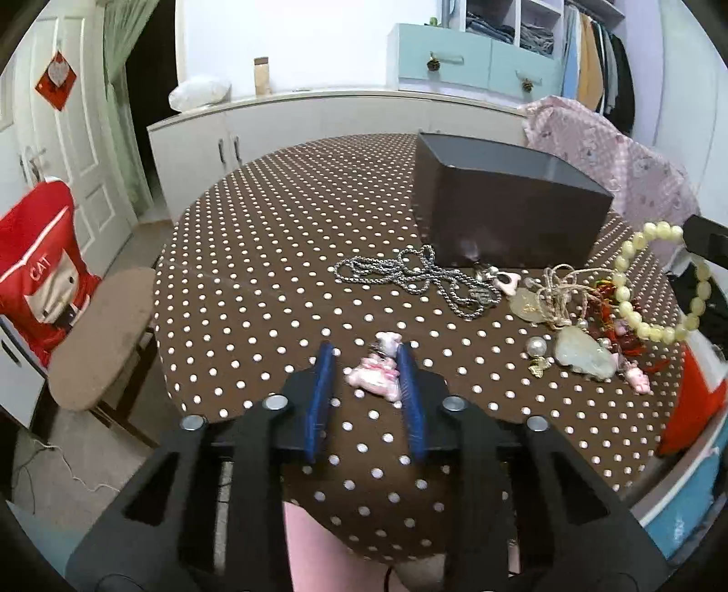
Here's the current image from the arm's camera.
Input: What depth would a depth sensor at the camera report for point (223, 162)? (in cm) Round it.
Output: 92
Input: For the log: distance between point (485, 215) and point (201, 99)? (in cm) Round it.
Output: 139
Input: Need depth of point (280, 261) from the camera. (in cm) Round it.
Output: 18
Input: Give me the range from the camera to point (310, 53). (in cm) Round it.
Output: 99
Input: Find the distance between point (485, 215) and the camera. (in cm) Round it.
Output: 15
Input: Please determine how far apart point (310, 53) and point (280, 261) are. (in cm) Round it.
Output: 137
